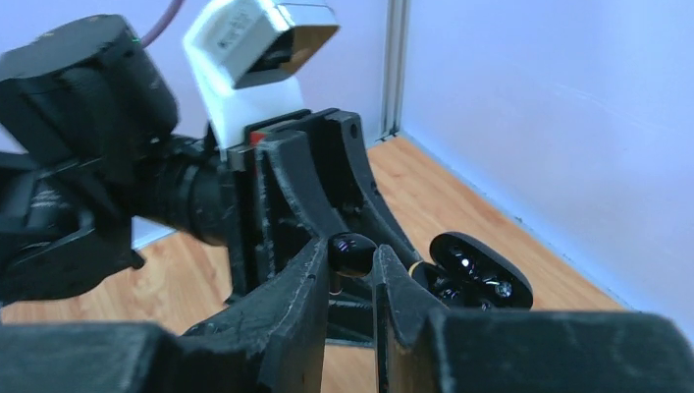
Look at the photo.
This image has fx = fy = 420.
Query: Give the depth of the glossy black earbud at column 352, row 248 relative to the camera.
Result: Approximately 5.2 inches
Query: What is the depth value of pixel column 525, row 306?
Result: Approximately 7.3 inches
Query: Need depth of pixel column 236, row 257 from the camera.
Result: Approximately 7.9 inches
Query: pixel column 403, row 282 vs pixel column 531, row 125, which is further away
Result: Pixel column 531, row 125
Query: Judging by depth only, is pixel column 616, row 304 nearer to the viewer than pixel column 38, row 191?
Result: No
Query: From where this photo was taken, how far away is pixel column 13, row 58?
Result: Approximately 7.9 inches
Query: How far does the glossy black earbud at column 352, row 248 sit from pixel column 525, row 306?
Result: Approximately 3.9 inches
